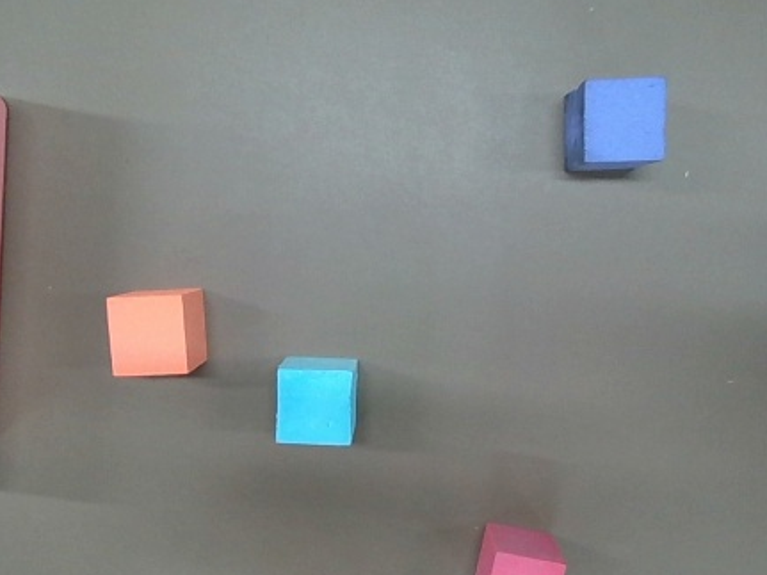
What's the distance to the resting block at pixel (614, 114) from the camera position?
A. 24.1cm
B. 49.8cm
B
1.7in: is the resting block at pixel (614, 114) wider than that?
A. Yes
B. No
A
